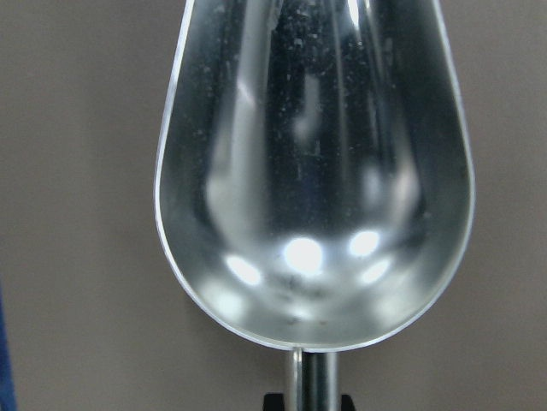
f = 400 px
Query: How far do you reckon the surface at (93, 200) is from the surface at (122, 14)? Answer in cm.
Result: 7.6
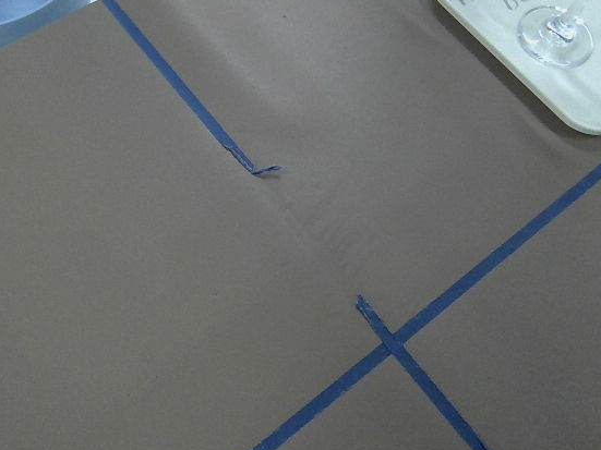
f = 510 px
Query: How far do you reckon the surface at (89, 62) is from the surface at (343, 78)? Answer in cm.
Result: 22.1
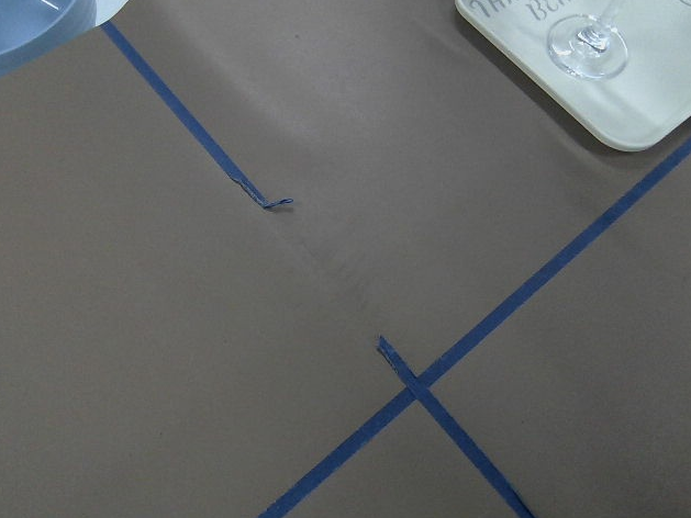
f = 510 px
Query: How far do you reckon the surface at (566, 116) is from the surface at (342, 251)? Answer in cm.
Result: 22.0
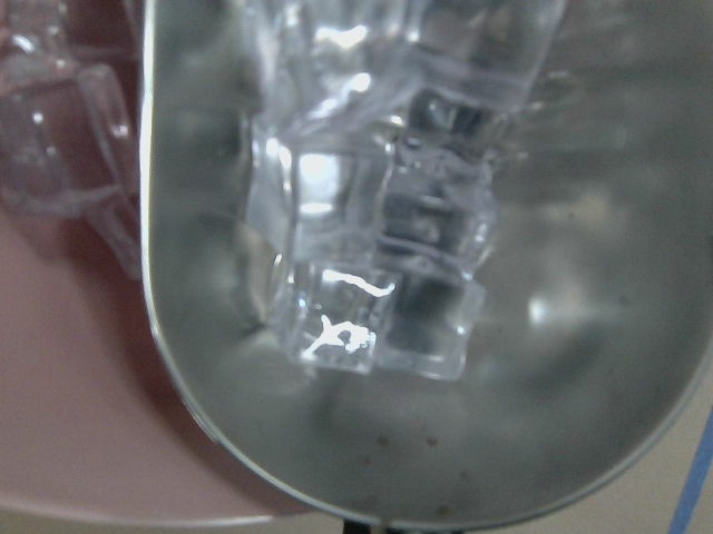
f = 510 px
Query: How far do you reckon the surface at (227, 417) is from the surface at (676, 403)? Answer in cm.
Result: 9.3
